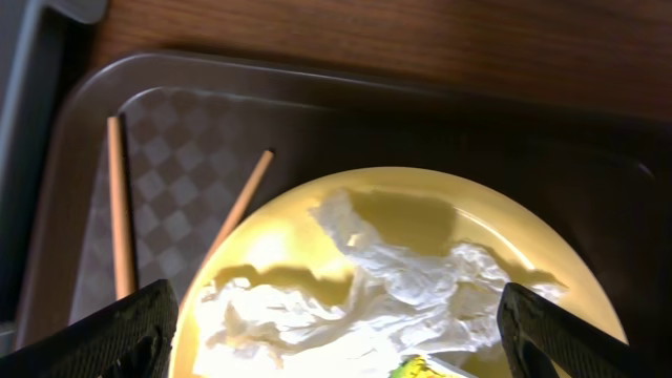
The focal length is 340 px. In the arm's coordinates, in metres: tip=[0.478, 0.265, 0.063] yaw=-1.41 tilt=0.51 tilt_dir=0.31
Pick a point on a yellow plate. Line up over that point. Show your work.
Yellow plate: pixel (427, 208)
Going straight down, the gripper lands at: (343, 275)
Error right in the image ≈ 0.037 m
Error up in the image ≈ 0.030 m
Image right, in the arm's axes = (cos(yaw), sin(yaw)) = (cos(-1.41), sin(-1.41)) = (0.160, -0.987)
Image up, in the arm's axes = (-sin(yaw), cos(yaw)) = (0.987, 0.160)
Move = error right * image right + error up * image up = 0.037 * (0.160, -0.987) + 0.030 * (0.987, 0.160) = (0.036, -0.032) m
New position = tip + move = (0.478, 0.265) + (0.036, -0.032) = (0.514, 0.233) m
Length of the move = sqrt(0.036^2 + (-0.032)^2) = 0.048 m
Lined up before the move (within 0.02 m)? 0.048 >= 0.02, so no
